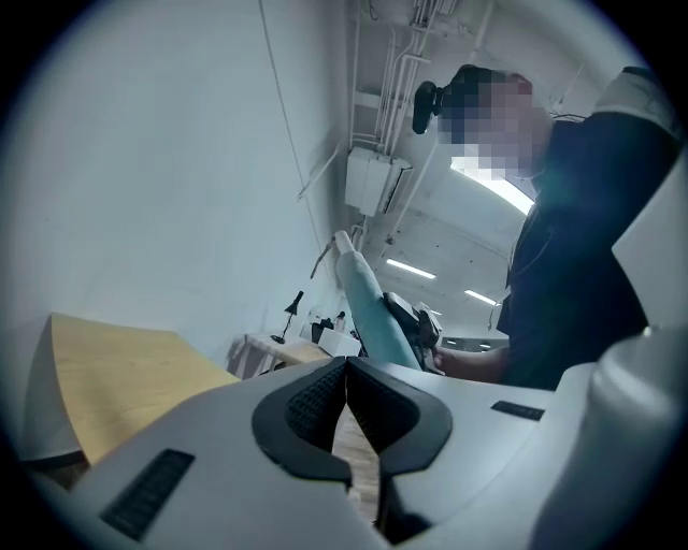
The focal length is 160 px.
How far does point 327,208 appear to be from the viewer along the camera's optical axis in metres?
2.31

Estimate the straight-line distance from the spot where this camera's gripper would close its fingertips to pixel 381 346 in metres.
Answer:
0.11

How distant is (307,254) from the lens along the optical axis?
221.9 centimetres

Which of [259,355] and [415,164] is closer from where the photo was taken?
[259,355]

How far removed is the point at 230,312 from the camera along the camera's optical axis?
1024 mm

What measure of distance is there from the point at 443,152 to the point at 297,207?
193.3cm

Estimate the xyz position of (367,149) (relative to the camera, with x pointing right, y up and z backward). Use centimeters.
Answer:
(25.7, 155.9, -166.8)

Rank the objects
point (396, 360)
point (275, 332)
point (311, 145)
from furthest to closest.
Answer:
point (275, 332) > point (311, 145) > point (396, 360)

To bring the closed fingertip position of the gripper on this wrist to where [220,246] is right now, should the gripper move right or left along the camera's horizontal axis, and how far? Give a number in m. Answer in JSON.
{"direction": "left", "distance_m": 0.713}

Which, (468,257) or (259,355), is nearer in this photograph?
(259,355)

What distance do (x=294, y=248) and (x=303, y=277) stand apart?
699mm

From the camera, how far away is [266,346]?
1116mm

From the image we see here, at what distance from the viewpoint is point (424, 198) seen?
2379 mm

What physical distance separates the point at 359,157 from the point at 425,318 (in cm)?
199.0

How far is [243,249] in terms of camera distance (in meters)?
0.98

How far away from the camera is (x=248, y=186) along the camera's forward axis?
80.4 cm

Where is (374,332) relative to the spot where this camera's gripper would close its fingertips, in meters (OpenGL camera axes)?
(0.032, -0.023, -0.108)

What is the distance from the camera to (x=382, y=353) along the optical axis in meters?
0.20

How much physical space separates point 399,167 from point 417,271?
2500 mm

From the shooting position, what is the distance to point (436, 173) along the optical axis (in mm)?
1887

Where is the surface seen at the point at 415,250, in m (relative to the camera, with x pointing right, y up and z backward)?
(1.839, 0.716, -4.073)

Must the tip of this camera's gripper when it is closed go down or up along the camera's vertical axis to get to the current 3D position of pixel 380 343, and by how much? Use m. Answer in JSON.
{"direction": "down", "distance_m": 0.035}

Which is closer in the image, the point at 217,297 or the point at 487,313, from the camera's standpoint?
the point at 217,297

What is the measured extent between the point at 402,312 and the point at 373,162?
1956 millimetres

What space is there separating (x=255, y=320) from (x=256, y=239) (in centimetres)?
78.1

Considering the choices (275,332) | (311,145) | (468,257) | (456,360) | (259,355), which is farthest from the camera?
(468,257)

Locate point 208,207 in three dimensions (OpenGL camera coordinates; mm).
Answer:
(-659, 336, -605)
